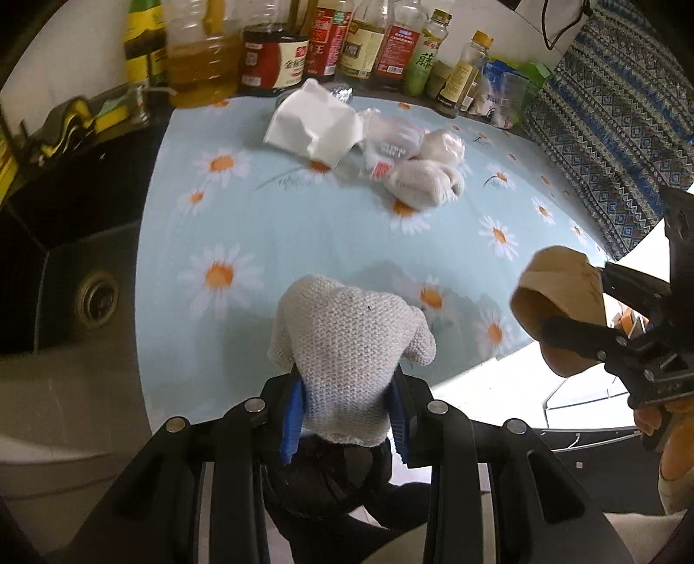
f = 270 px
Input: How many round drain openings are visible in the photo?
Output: One drain opening
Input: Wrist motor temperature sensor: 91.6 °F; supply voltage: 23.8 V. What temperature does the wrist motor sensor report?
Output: The wrist motor sensor reports a temperature of 91.6 °F.
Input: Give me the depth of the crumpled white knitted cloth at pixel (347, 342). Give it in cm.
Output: 9 cm
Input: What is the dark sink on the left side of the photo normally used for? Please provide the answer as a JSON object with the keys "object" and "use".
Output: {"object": "sink", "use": "washing items and draining water"}
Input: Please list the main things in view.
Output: Bottles, sink, daisy-patterned covering, knitted fabric item, crumpled white items, brown paper-like object, patterned fabric, black grippers
